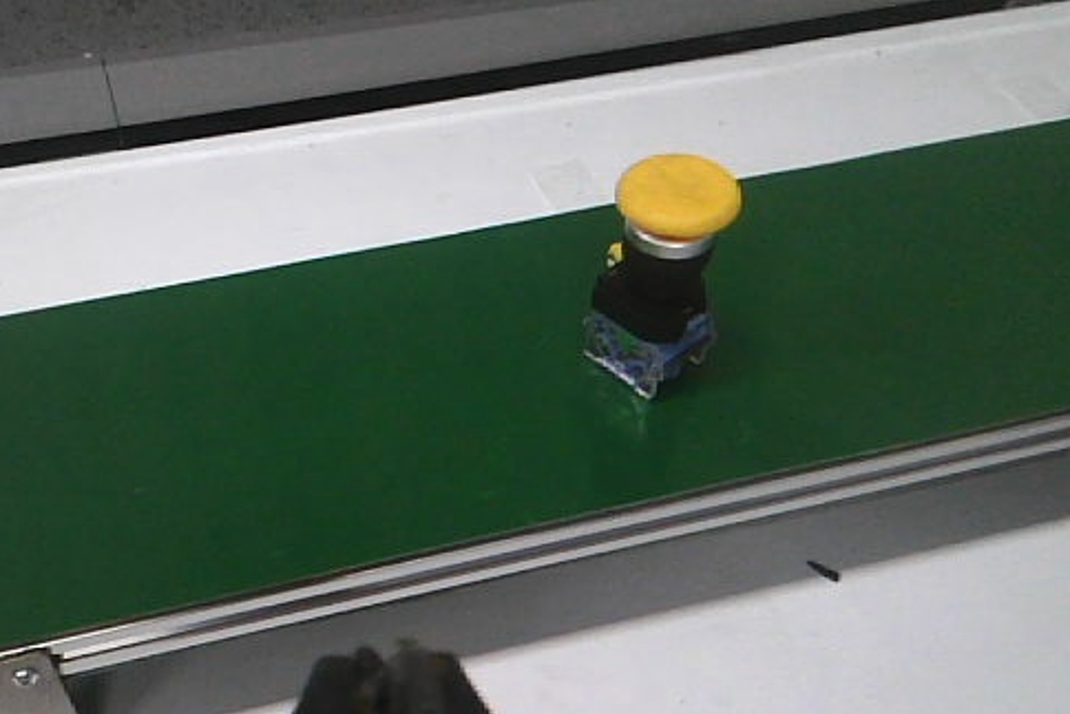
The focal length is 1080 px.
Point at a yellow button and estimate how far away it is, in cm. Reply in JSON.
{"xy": [679, 195], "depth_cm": 32.6}
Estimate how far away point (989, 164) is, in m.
0.453
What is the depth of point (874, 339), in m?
0.393
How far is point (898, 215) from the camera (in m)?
0.435
